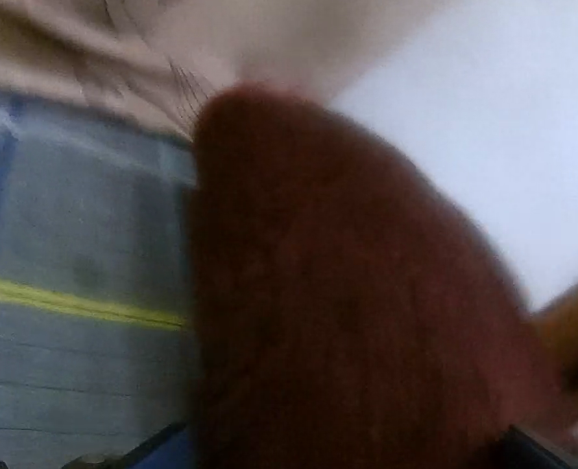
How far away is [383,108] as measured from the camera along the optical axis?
43.4 centimetres

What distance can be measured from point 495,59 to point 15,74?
0.40 m

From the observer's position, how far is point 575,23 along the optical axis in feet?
1.27

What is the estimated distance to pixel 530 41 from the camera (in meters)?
0.40

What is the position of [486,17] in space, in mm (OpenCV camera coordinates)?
(165, -199, 371)

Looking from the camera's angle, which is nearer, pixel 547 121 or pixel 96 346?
pixel 96 346

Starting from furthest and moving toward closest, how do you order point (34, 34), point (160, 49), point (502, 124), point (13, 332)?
point (502, 124) → point (160, 49) → point (34, 34) → point (13, 332)

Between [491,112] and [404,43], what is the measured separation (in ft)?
0.46

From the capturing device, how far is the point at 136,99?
28.6 centimetres

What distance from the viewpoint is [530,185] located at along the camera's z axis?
21.96 inches

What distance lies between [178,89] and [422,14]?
197 mm

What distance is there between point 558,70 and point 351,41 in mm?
250

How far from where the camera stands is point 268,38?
33.9 cm

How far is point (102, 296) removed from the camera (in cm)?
20.0

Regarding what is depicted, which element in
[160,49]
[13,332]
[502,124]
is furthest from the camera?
[502,124]

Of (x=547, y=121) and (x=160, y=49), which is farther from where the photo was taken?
(x=547, y=121)

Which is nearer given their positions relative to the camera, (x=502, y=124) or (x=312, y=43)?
(x=312, y=43)

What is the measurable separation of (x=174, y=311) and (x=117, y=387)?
0.172 feet

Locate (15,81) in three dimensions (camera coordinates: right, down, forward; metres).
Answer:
(-0.153, -0.090, 0.229)

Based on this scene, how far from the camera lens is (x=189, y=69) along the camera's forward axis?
1.061 ft

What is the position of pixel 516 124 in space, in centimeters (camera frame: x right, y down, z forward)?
(24.1, -12.8, 47.7)

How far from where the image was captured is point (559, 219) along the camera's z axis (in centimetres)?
62.0
